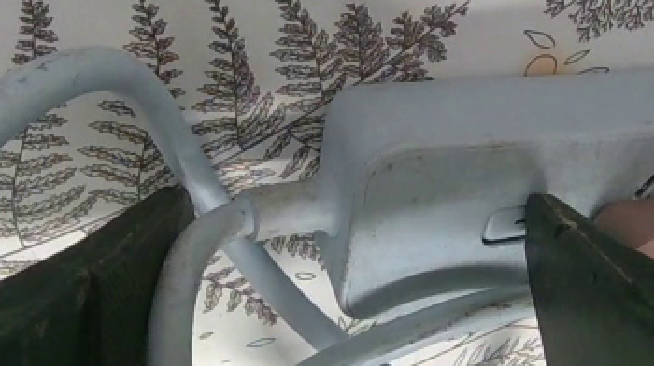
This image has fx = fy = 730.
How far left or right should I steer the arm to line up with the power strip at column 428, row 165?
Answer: 1.3 cm to the right or so.
